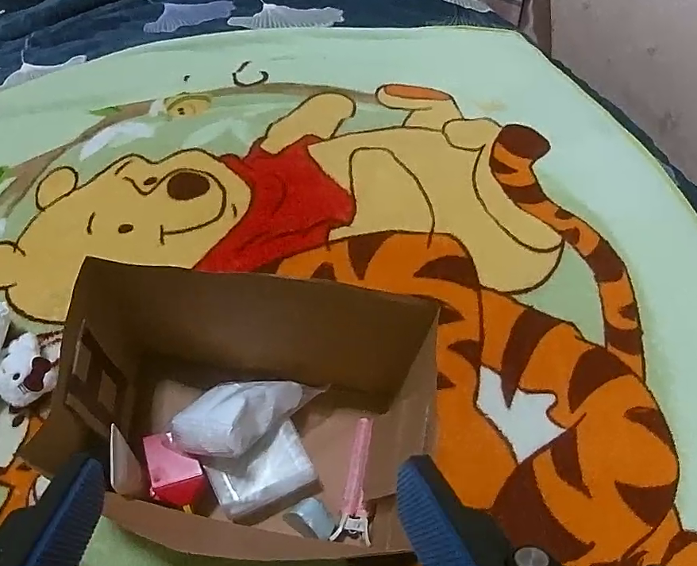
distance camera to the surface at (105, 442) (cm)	30
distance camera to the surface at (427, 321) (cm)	31
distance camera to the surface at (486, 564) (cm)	8
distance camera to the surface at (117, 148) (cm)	61
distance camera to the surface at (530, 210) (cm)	61
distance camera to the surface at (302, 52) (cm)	82
